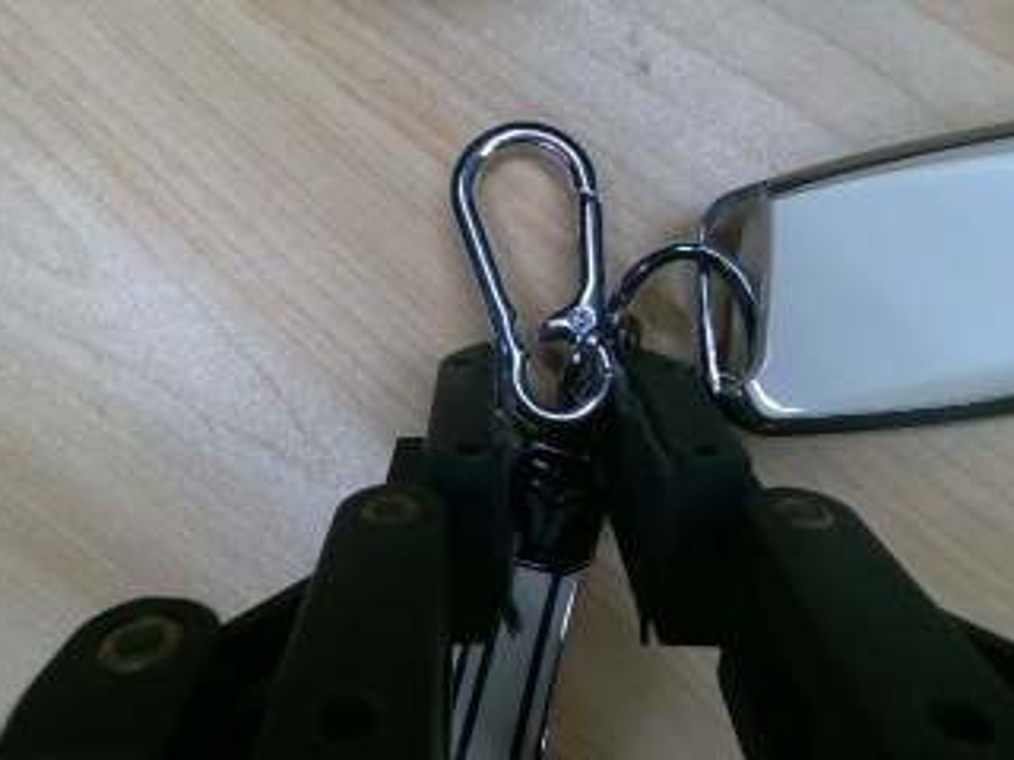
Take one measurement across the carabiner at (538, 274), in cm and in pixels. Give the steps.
Real size ~ 1.9 cm
Edge pixels: (481, 285), (602, 263)
Size in pixels = sqrt((602 - 481)**2 + (285 - 263)**2) = 123 px
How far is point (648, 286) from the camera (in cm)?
9.4
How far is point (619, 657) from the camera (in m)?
0.115
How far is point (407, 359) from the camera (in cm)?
11.1
